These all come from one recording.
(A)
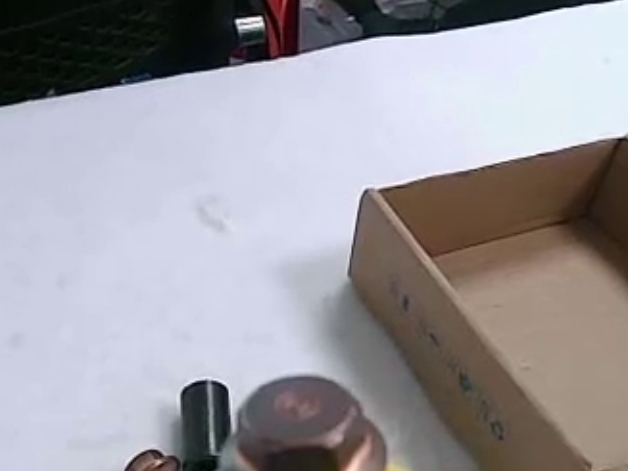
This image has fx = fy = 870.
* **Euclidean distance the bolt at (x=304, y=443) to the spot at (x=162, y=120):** 46.3 cm
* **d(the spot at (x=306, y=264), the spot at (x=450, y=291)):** 10.1 cm
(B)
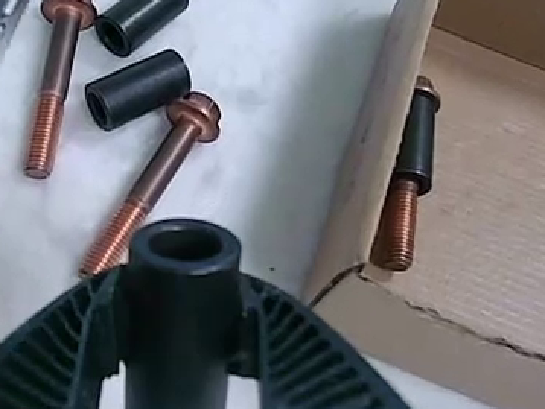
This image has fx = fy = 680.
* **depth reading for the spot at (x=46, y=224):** 22.0 cm
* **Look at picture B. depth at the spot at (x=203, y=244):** 13.1 cm
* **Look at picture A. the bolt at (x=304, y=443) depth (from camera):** 10.5 cm
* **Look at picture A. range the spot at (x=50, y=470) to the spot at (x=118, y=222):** 15.5 cm
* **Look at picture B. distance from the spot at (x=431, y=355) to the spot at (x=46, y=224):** 12.6 cm
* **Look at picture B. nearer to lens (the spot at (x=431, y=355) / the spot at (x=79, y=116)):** the spot at (x=431, y=355)
